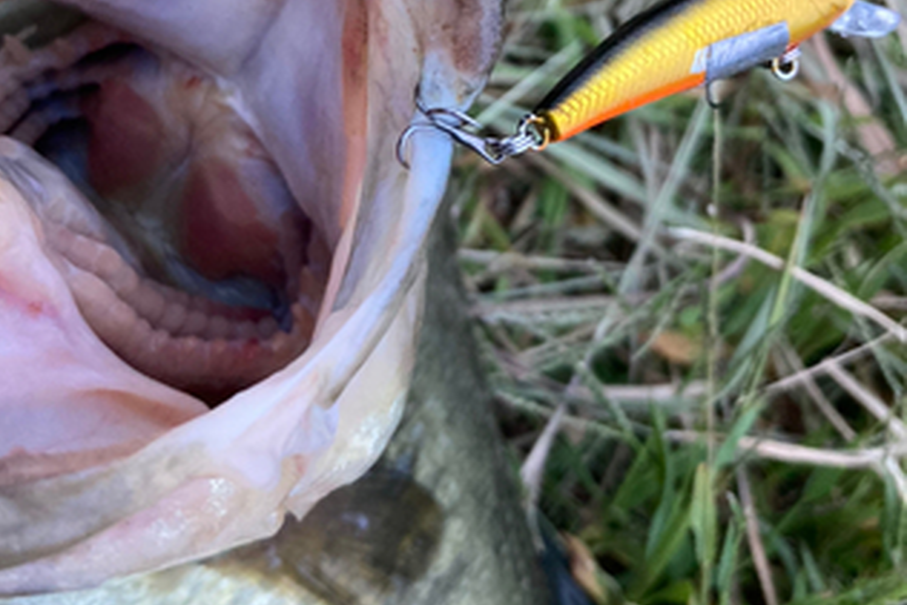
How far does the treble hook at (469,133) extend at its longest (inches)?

It comes to about 0.8 in.

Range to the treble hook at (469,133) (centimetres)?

Somewhere near 30.3 cm.

